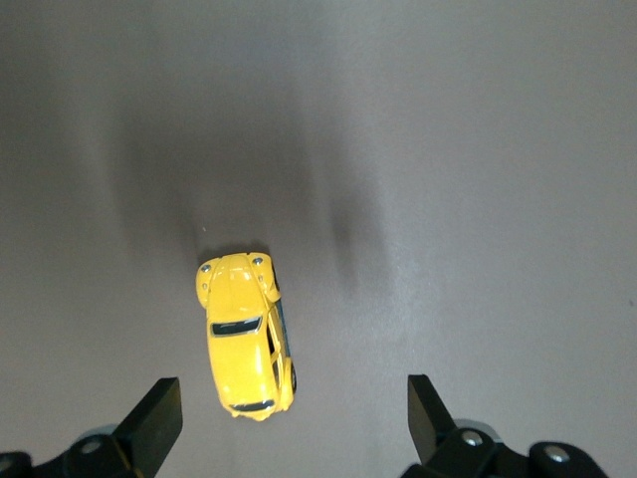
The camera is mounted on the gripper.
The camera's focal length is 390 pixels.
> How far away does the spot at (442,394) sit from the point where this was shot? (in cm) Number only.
24.4
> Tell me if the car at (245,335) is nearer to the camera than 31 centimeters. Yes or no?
Yes
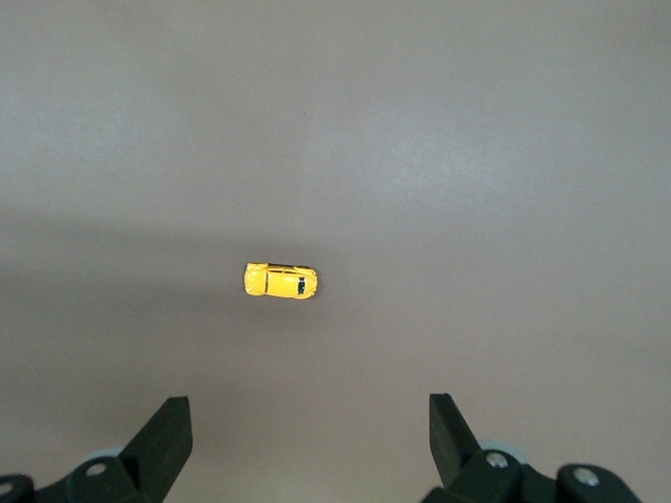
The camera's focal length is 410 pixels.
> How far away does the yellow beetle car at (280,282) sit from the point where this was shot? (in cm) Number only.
57.8
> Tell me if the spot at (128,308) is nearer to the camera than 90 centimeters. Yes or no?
Yes
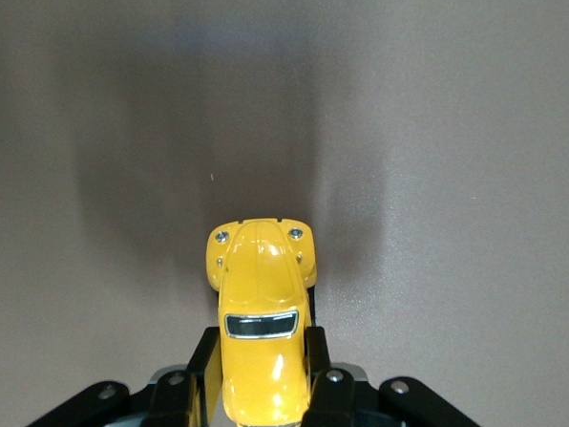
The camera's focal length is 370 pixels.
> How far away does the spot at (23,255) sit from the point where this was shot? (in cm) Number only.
17.8
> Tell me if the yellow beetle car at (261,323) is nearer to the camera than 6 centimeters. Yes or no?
No
